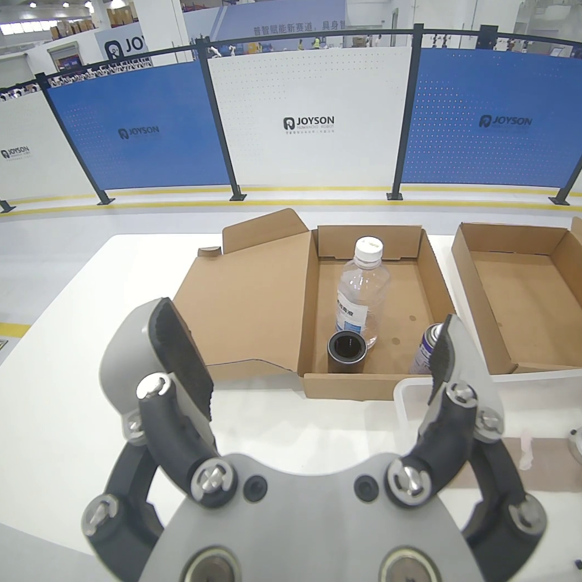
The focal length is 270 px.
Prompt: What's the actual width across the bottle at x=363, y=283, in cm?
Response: around 5.8 centimetres

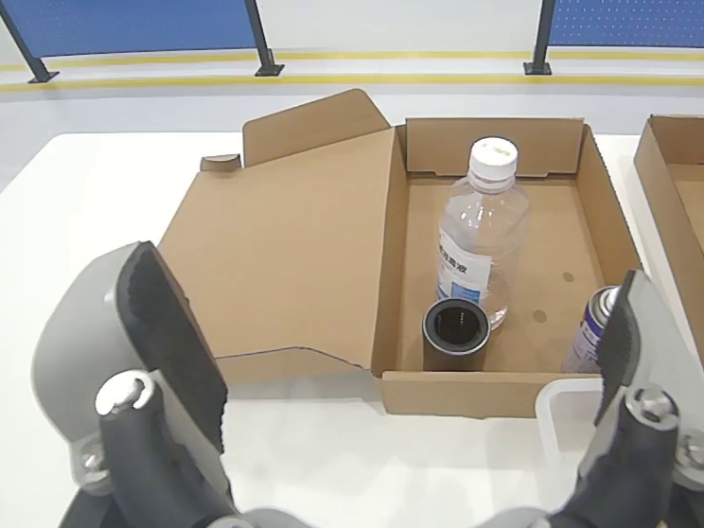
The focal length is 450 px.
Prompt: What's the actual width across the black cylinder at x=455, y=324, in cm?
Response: around 4.8 centimetres

